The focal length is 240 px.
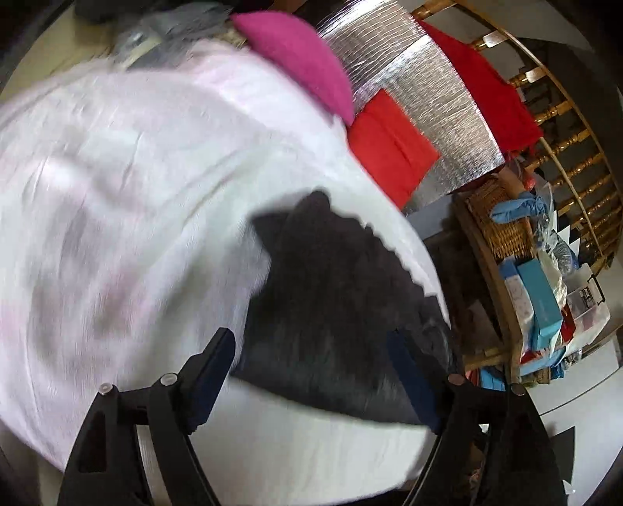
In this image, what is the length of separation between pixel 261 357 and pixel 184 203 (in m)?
0.180

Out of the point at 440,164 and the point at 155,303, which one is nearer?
the point at 155,303

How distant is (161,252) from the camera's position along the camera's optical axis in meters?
0.194

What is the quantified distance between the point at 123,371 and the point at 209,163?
0.266 metres

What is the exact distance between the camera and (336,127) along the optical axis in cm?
59.3

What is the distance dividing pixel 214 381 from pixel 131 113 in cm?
35.5

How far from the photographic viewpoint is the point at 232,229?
26.8cm

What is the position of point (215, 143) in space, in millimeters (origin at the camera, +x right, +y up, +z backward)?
(-141, 184, -304)

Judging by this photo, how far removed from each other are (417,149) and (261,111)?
2.367ft

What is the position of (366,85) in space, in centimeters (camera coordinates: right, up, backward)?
(23.2, 72.5, -73.9)

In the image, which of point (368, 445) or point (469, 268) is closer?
point (368, 445)

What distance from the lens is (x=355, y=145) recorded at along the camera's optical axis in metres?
0.772

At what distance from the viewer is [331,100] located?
50.1cm

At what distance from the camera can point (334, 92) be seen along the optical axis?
0.475m

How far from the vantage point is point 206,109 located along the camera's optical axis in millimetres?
325

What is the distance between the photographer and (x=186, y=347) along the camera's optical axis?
0.179 meters

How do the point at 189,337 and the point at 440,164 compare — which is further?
the point at 440,164
